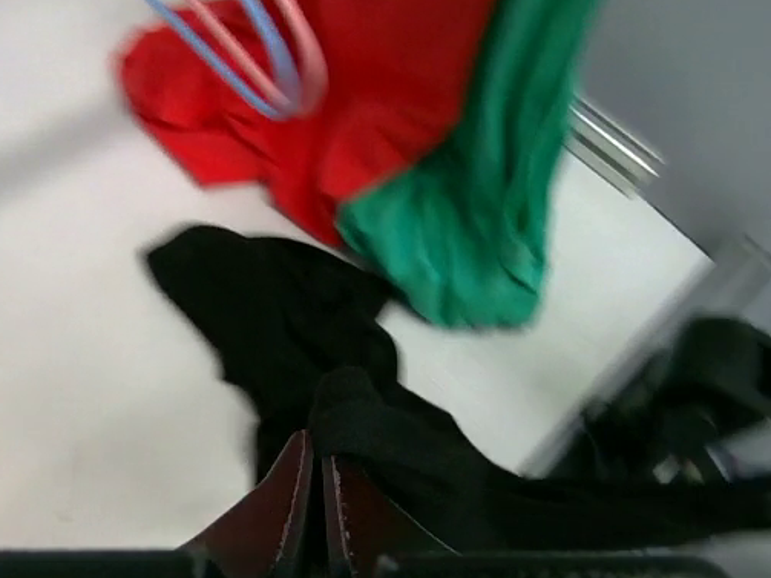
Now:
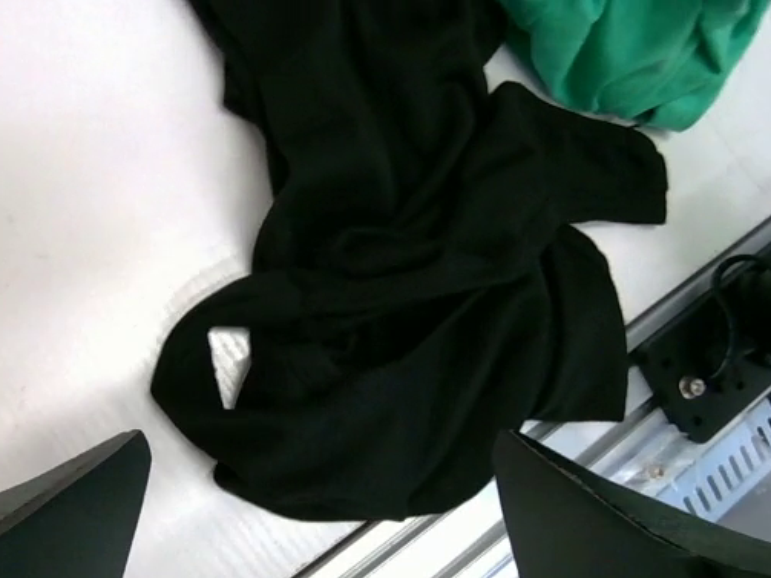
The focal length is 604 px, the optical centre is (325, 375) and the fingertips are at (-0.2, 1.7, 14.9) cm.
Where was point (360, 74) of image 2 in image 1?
[301, 345]
